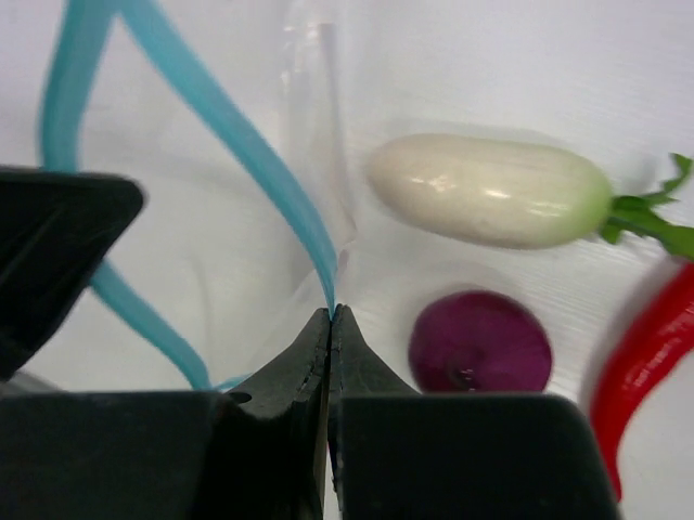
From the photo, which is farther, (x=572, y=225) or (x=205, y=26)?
(x=205, y=26)

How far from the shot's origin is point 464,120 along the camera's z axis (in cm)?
26.5

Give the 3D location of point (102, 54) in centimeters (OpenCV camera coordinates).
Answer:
(-18.7, -15.9, 32.2)

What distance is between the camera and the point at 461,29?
0.854 feet

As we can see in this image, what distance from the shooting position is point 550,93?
25.2 centimetres

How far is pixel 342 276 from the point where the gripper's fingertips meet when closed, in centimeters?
14.6

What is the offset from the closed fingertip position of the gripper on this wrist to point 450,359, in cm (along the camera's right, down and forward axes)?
(5.9, 3.2, 7.7)

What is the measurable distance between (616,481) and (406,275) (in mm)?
179

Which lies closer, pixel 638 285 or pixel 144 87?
pixel 638 285

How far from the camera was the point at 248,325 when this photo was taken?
31.5 centimetres

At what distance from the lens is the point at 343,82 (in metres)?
0.281

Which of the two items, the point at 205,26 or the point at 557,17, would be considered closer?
the point at 557,17

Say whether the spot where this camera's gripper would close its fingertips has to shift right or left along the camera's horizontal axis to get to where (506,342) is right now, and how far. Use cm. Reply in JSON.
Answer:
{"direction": "right", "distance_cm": 8.7}

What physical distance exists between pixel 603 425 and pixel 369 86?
252 millimetres

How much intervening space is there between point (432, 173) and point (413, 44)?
0.326 ft

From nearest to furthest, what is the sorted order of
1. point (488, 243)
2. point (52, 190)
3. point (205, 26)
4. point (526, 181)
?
1. point (52, 190)
2. point (526, 181)
3. point (488, 243)
4. point (205, 26)

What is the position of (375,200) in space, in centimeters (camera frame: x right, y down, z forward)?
(1.8, -4.1, 28.4)

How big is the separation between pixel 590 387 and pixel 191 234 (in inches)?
11.42

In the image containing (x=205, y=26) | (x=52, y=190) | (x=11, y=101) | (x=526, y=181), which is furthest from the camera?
(x=11, y=101)

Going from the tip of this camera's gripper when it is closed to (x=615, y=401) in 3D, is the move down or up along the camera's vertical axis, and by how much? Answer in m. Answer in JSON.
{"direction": "down", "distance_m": 0.060}

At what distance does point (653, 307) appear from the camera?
0.782ft

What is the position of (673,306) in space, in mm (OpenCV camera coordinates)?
(176, 23, 229)

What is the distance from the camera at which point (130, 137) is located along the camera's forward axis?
1.061 feet

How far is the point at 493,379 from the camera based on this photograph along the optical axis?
0.724 ft

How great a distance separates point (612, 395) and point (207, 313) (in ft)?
0.892

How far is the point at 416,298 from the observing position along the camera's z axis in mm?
283

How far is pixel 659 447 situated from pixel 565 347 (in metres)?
0.081
